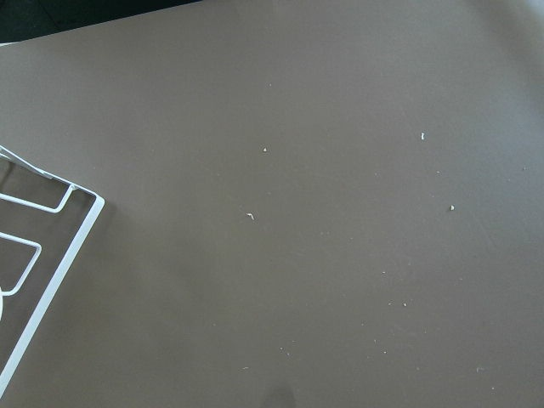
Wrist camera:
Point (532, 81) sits 38.7 centimetres from the camera.
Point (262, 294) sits 33.0 centimetres from the camera.
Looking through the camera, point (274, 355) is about 31.7 centimetres away.
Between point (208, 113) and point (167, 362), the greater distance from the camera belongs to point (208, 113).
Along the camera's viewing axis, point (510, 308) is 32.8 centimetres out.
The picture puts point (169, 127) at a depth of 37.0 centimetres.
